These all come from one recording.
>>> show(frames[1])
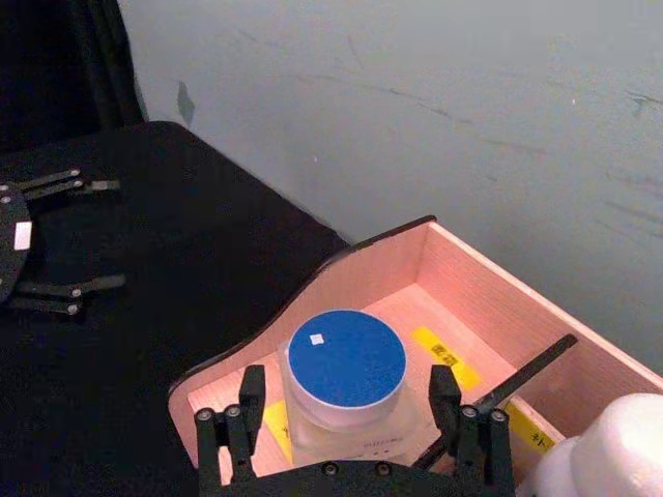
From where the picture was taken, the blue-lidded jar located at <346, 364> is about 7 inches away.
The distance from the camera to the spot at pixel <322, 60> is 15 inches.
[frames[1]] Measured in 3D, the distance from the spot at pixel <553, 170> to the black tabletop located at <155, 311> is 14 inches.
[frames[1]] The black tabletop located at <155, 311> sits 15 inches from the camera.
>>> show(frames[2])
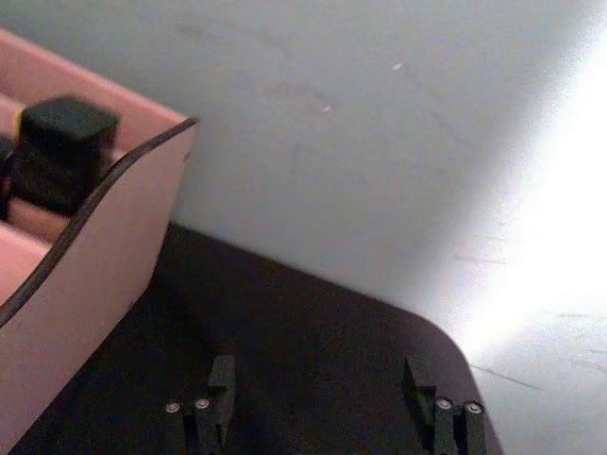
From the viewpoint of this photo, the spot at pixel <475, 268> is 16 inches away.
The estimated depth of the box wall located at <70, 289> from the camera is 7 inches.
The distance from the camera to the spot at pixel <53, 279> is 6 inches.
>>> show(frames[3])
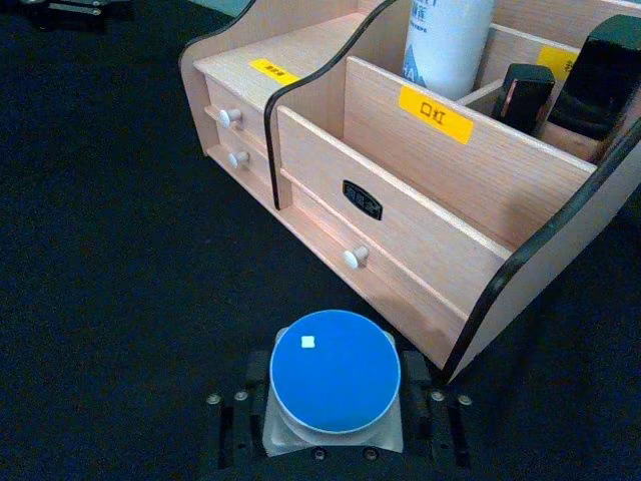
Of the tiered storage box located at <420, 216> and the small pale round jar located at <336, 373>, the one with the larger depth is the tiered storage box.
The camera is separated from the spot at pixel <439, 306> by 8 inches.
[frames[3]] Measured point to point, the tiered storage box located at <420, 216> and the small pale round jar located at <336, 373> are 3 inches apart.
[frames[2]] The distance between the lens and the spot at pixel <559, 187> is 14 inches.
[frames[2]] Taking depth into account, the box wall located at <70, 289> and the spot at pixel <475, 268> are 14 inches apart.
